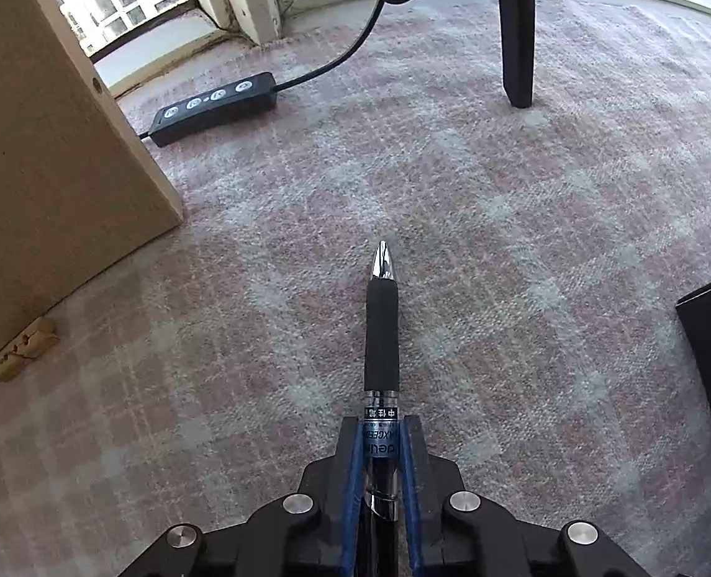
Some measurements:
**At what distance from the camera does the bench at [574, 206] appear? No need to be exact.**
0.14 metres

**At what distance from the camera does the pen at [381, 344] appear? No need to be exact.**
0.12 metres

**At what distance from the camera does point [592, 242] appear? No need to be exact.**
0.14 metres

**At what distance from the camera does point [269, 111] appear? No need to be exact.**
0.17 metres

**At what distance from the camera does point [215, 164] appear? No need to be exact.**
0.16 metres

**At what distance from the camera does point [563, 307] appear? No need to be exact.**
0.13 metres

